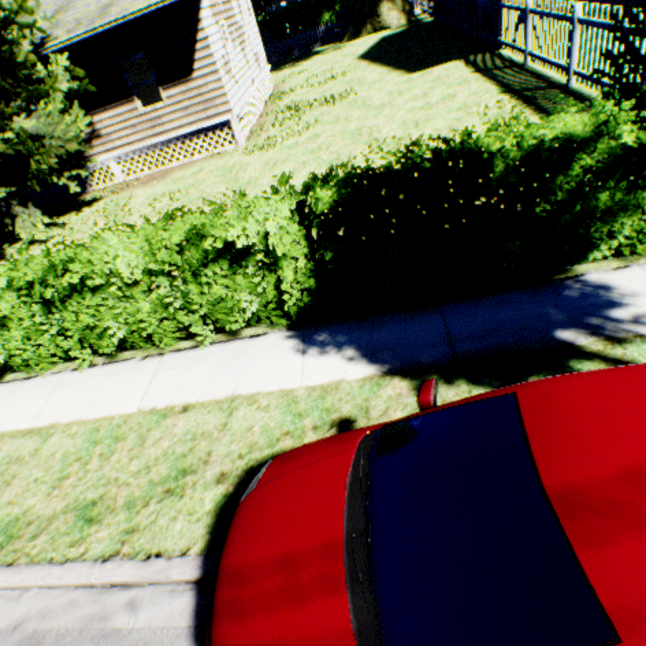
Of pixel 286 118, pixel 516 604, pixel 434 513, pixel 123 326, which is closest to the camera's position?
pixel 516 604

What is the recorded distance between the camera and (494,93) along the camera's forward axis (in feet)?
41.0

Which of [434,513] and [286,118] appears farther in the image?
[286,118]

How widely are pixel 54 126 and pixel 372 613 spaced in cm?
1465

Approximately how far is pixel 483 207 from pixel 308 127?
11334 millimetres

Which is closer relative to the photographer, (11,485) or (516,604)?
(516,604)

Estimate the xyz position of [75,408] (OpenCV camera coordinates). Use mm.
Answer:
(-3519, 1219, 5871)

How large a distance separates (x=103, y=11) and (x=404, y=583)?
1680cm

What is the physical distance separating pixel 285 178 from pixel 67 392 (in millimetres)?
4465

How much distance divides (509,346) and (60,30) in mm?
16064

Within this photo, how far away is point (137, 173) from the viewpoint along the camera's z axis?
53.8ft

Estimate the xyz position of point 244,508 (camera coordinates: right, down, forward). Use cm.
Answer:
(-59, 136, 311)

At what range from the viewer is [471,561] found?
2.10 meters

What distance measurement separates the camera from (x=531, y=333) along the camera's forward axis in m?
4.98

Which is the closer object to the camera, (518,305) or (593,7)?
(518,305)

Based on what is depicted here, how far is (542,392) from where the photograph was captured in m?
2.53

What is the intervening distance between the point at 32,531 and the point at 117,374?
2436 millimetres

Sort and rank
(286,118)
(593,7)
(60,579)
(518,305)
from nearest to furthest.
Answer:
(60,579)
(518,305)
(593,7)
(286,118)

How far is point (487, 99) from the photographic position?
483 inches

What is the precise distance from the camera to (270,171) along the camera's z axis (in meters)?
12.5

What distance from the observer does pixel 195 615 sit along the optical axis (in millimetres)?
3457

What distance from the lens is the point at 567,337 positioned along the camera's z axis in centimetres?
482

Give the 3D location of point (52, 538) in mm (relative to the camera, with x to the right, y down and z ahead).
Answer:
(-2817, 2242, 4218)
